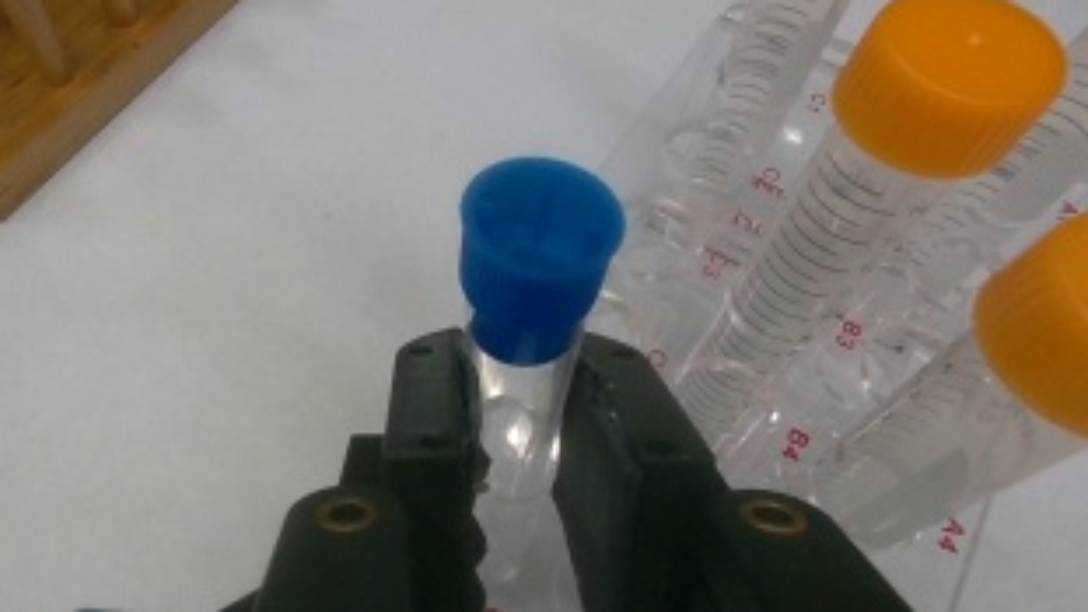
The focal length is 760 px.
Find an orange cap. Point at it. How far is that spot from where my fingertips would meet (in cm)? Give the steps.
Where the fingertips would meet: at (499, 400), depth ≈ 11.2 cm
Orange cap: at (949, 85), depth ≈ 8.2 cm
Forward = object depth − fingertip depth = 8.2 − 11.2 = -3.0 cm
Right of the fingertips ≈ 4.7 cm
Down from the fingertips ≈ -3.6 cm
Straight-line distance = √(forward² + right² + down²) = √((-3.0)² + 4.7² + (-3.6)²) = 6.6 cm
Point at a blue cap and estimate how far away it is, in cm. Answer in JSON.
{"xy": [540, 211], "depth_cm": 6.3}
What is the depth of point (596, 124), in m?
0.244
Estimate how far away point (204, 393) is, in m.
0.194
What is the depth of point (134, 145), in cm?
23.6
